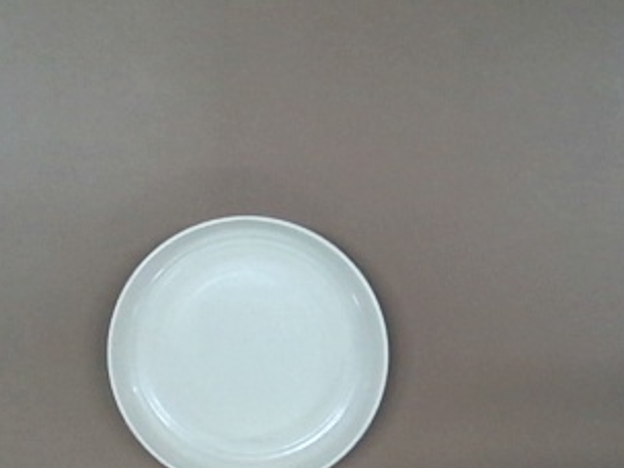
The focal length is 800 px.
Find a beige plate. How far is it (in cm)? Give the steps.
Pixel: (247, 356)
Edges: (107, 355), (388, 355)
Span in pixels = 388 - 107 = 281 px
True span ≈ 20.0 cm
Distance from the camera = focal length · true span / span in pixels = 800 · 20.0 / 281 = 56.9 cm
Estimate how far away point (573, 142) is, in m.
0.561
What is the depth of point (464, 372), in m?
0.585
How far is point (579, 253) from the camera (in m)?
0.572
